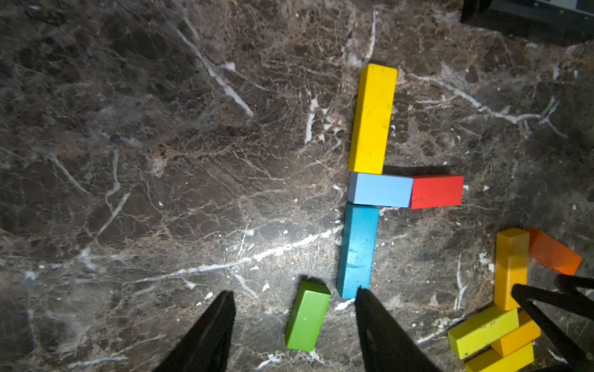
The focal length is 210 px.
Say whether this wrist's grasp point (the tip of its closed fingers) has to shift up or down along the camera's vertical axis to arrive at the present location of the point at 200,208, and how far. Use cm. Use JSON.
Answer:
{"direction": "up", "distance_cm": 2.7}

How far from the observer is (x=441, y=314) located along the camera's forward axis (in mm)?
252

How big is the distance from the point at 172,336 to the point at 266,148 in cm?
18.8

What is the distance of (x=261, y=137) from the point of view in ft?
0.613

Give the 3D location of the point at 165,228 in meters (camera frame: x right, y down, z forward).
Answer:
(-0.111, 0.039, 0.183)

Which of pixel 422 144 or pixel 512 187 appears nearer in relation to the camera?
pixel 422 144

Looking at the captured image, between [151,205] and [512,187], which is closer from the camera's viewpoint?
[151,205]

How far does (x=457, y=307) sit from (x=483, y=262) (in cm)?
6.0

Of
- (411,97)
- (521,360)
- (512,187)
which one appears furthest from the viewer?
(521,360)

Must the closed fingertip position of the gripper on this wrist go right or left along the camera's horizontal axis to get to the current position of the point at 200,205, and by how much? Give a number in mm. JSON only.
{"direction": "left", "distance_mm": 81}

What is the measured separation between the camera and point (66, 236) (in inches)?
6.69

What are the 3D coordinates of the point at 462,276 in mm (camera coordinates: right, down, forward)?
(205, 108, 250)

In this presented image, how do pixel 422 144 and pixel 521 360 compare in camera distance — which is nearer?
pixel 422 144

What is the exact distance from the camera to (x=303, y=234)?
20.7cm

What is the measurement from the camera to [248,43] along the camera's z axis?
0.175 meters

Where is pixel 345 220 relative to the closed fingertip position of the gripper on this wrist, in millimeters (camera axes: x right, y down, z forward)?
(53, -13, 115)

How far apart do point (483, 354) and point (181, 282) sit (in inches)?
15.01

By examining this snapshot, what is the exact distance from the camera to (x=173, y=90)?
16.9cm

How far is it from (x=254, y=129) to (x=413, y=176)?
0.544 ft

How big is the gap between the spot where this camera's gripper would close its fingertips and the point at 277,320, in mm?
147

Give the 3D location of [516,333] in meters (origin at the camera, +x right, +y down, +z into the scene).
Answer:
(0.279, 0.178, 0.259)

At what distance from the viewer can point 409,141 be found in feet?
0.699

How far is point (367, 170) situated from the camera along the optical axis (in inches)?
7.61

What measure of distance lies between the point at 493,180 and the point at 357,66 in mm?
202

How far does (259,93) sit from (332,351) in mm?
264

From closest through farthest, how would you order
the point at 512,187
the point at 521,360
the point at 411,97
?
the point at 411,97, the point at 512,187, the point at 521,360

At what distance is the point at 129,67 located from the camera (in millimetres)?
162
